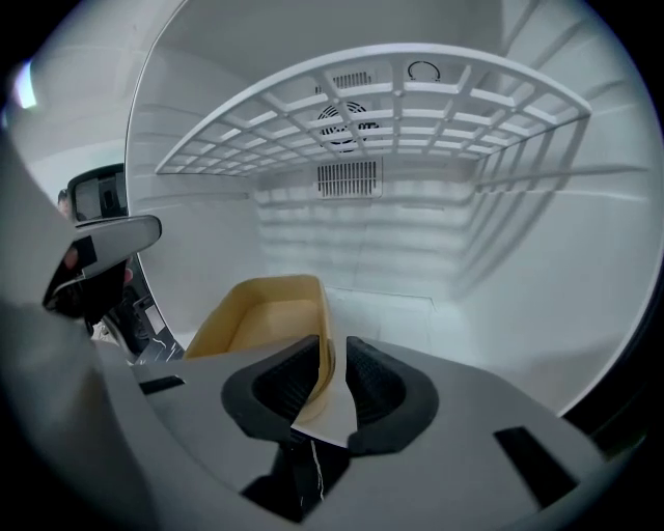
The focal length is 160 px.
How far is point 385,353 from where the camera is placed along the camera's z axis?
81 mm

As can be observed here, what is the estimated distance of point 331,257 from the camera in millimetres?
263

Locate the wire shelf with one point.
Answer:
[363,113]

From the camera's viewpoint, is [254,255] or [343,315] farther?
[254,255]

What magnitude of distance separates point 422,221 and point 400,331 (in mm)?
154

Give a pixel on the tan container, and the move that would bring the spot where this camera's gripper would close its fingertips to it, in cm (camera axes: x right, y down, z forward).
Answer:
[264,317], offset (-7.7, 1.4, 7.2)

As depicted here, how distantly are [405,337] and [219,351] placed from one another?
0.228m

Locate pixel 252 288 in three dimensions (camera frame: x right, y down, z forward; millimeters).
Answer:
(-102, 33, 188)

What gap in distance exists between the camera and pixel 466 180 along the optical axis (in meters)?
0.155

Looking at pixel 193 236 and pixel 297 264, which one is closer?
pixel 193 236

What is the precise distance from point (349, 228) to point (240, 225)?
19.1cm

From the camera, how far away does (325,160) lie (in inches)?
7.87

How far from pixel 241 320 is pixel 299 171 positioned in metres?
0.233

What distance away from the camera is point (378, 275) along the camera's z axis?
0.809 ft

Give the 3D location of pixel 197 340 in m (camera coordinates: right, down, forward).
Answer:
(-0.143, 0.082, 0.127)

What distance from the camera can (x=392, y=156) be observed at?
0.574 feet

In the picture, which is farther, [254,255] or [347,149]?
[254,255]

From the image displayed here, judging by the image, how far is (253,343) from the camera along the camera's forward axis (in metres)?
0.153

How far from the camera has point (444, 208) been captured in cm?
17.9
